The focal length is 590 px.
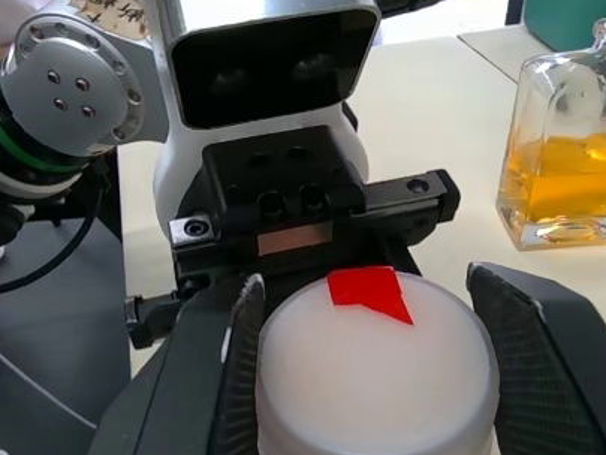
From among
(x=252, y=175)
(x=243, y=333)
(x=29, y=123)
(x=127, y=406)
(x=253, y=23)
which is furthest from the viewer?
(x=29, y=123)

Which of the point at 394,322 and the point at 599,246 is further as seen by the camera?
the point at 599,246

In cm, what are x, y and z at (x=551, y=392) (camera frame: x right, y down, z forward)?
(3.0, 2.0, 6.9)

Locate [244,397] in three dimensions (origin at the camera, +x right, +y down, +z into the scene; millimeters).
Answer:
(-8, 23, 79)

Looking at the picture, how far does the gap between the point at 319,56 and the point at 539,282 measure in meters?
0.06

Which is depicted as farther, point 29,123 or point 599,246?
point 599,246

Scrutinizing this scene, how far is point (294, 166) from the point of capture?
0.469ft

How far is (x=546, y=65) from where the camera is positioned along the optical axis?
354 millimetres

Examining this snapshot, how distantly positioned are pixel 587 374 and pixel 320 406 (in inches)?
1.33

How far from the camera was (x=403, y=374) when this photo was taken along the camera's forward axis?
8.1cm

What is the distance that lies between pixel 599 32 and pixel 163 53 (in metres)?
0.32

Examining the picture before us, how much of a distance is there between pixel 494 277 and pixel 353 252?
5.9 cm

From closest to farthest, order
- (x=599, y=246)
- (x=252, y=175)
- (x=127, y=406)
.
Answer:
(x=127, y=406), (x=252, y=175), (x=599, y=246)

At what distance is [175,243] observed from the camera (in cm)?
13.0

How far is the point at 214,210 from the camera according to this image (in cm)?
13.9

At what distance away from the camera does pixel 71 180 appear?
0.950 feet

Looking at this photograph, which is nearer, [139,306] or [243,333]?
[243,333]

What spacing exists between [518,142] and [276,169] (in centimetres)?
28.1

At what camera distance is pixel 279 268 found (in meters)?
0.14

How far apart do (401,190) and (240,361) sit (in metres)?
0.08

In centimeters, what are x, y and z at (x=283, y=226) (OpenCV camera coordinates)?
(-0.4, 0.0, 13.4)

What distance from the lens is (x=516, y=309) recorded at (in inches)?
3.23

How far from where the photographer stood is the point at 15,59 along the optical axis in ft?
0.73
